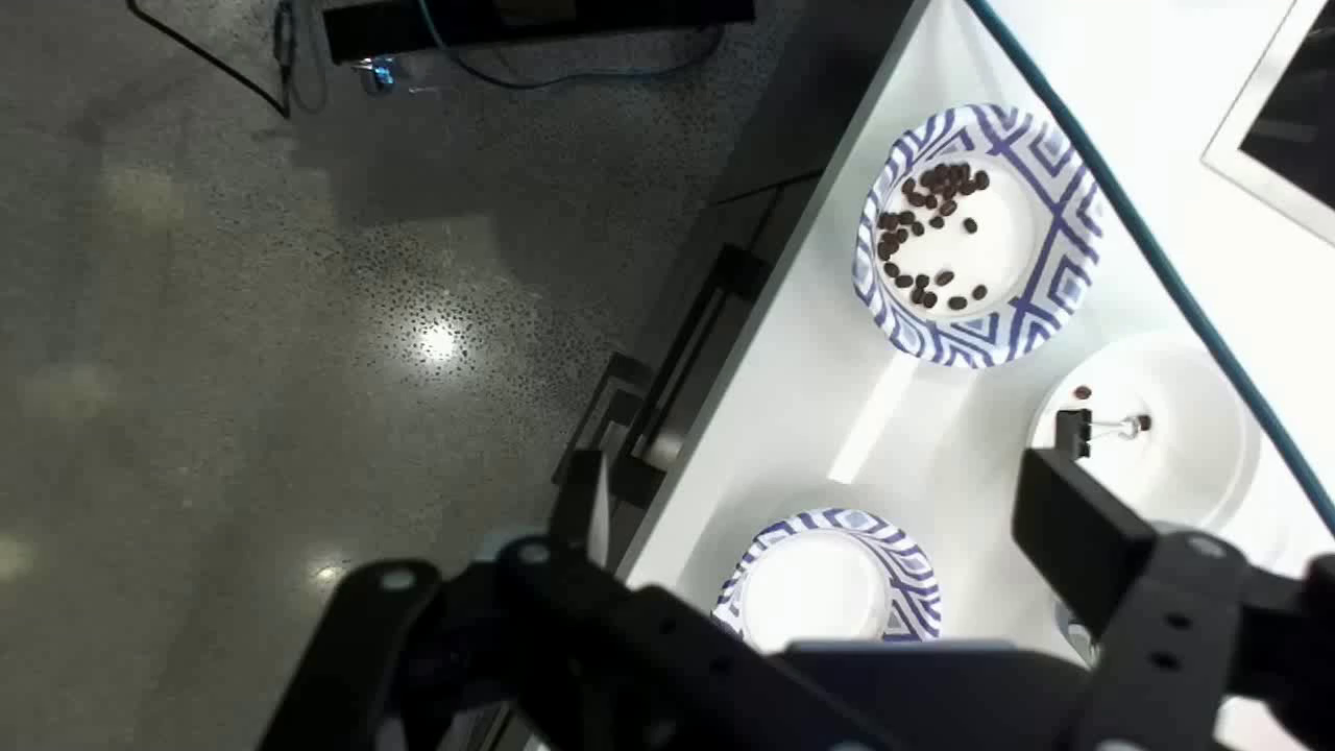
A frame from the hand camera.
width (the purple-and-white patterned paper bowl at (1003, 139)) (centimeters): 14.5
